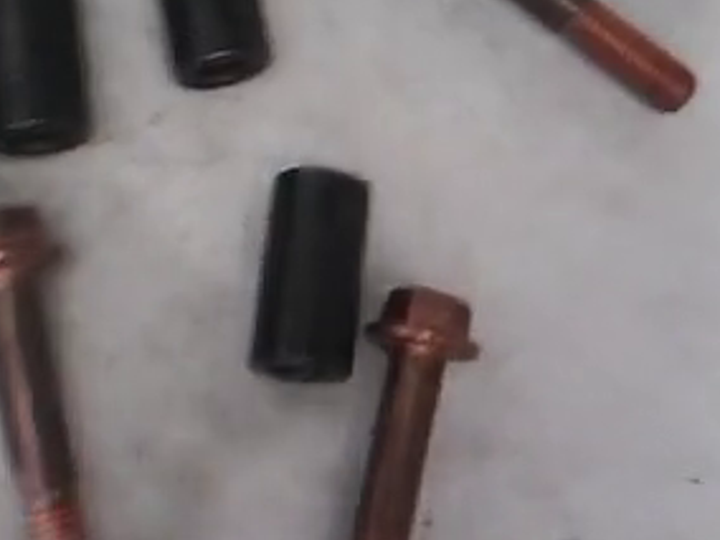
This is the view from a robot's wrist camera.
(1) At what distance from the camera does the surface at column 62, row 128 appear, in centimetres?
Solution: 19.7 centimetres
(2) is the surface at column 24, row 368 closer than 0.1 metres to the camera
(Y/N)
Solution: N
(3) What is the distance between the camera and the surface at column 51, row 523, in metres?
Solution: 0.193 metres
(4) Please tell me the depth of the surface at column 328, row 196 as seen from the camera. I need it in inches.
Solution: 8.1 inches
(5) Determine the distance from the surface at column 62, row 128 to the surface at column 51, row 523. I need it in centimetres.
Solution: 6.2 centimetres
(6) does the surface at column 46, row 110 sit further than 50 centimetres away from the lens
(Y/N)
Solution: N
